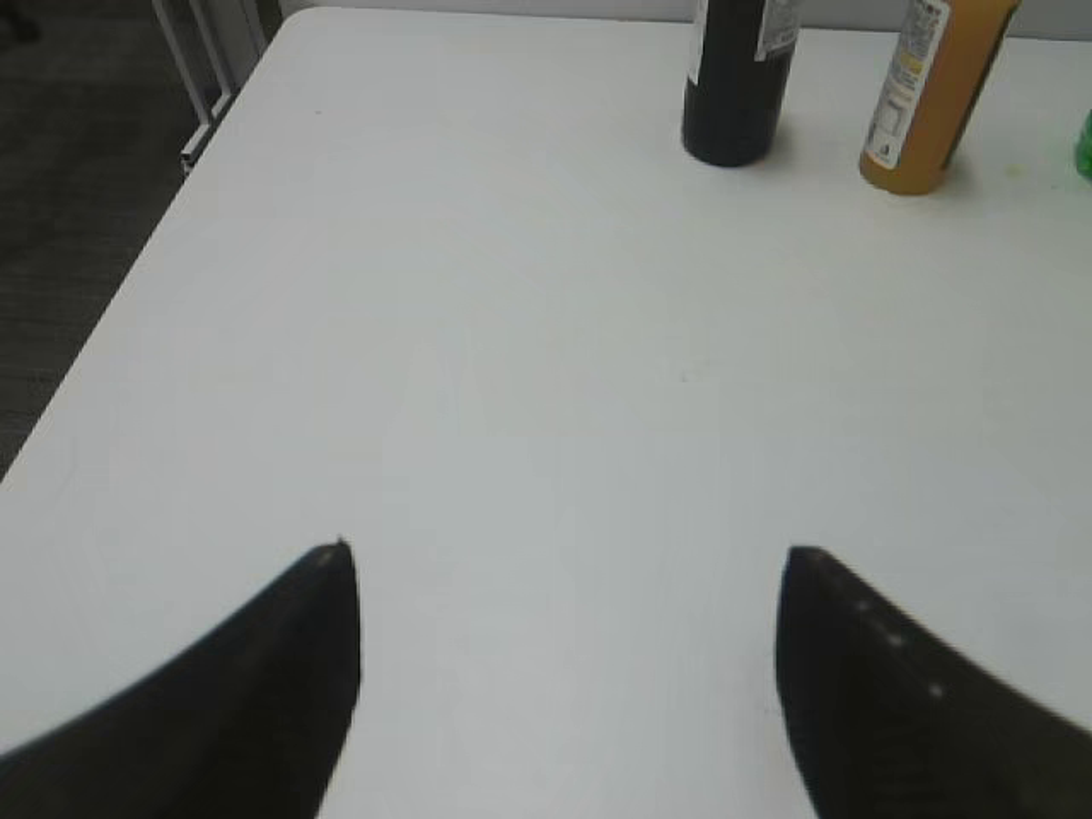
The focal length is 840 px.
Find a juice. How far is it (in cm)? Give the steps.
Position in the image: (929, 104)
Edge pixels: (890, 68), (974, 105)
Size in the image = √((974 − 890)² + (105 − 68)²) = 92 px
True size ≈ 5.0 cm
Depth = focal length × true size / size in the image = 840 × 5.0 / 92 = 45.7 cm
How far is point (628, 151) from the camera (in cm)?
54.3
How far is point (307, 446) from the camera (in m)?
0.393
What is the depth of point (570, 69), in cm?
60.7
